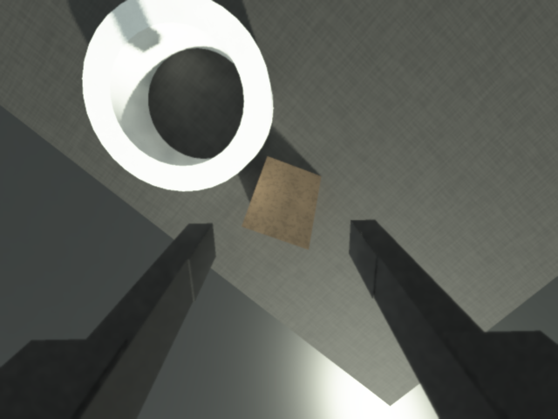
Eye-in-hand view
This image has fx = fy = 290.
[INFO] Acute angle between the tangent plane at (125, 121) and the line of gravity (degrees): 0 degrees
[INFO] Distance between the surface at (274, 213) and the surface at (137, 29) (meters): 0.128 meters
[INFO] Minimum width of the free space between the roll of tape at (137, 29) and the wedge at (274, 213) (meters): 0.007 meters
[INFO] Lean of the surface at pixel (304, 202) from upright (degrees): 36 degrees
